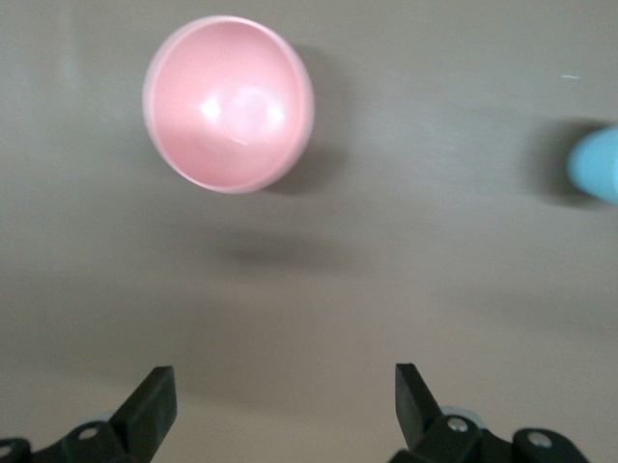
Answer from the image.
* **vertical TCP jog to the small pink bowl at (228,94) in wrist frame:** Up 16.5 cm.
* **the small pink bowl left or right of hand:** Left.
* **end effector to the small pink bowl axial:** 19.9 cm.
